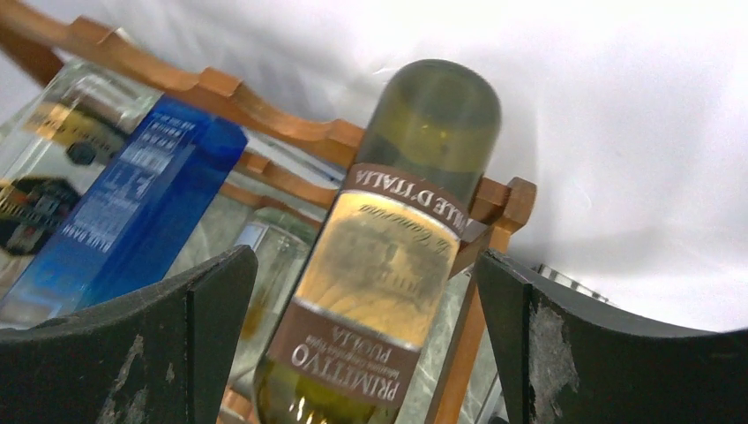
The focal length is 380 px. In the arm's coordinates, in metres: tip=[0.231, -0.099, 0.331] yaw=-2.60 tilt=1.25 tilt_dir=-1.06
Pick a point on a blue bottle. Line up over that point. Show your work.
Blue bottle: pixel (108, 255)
Going straight down, the gripper lands at: (363, 271)
Offset right in the picture ≈ -0.173 m
Offset up in the picture ≈ 0.028 m
Picture right, in the arm's axes = (cos(yaw), sin(yaw)) = (cos(-2.60), sin(-2.60)) = (-0.857, -0.516)
Picture up, in the arm's axes = (-sin(yaw), cos(yaw)) = (0.516, -0.857)
Move = offset right × picture right + offset up × picture up = -0.173 × (-0.857, -0.516) + 0.028 × (0.516, -0.857) = (0.163, 0.065) m
New position = tip + move = (0.231, -0.099) + (0.163, 0.065) = (0.394, -0.034) m
Length of the move = √(0.163² + 0.065²) = 0.175 m
Already lined up (within 0.02 m)? 0.175 ≥ 0.02, so no
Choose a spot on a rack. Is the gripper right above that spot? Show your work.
Rack: pixel (32, 34)
Going straight down, the gripper lands at: (363, 271)
Offset right in the picture ≈ -0.246 m
Offset up in the picture ≈ 0.184 m
Picture right, in the arm's axes = (cos(yaw), sin(yaw)) = (cos(-2.60), sin(-2.60)) = (-0.857, -0.516)
Picture up, in the arm's axes = (-sin(yaw), cos(yaw)) = (0.516, -0.857)
Move = offset right × picture right + offset up × picture up = -0.246 × (-0.857, -0.516) + 0.184 × (0.516, -0.857) = (0.306, -0.031) m
New position = tip + move = (0.231, -0.099) + (0.306, -0.031) = (0.537, -0.130) m
Length of the move = √(0.306² + (-0.031)²) = 0.308 m
Lined up (within 0.02 m)? 0.308 ≥ 0.02, so no
